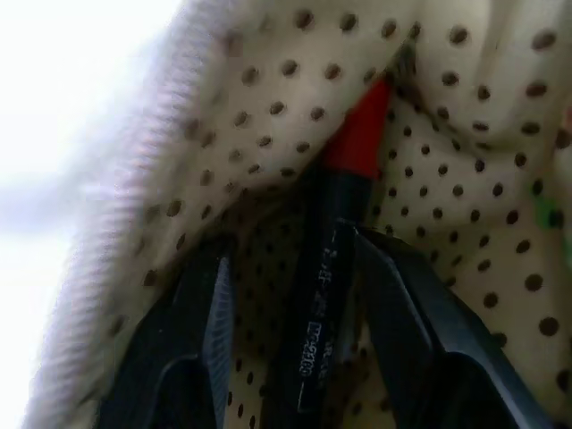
[INFO] the red cap @ (x=359, y=142) depth from viewpoint: 10.0 centimetres.
[INFO] depth at the dark-bodied marker @ (x=321, y=269): 9.8 centimetres.
[INFO] closer to camera (point (x=418, y=192) vs point (x=421, y=292)): Point (x=421, y=292).
[INFO] sensor-to-point (x=342, y=332) distance: 10.5 centimetres.
[INFO] spatial distance the dark-bodied marker @ (x=321, y=269) to the red cap @ (x=359, y=142): 3.7 centimetres.
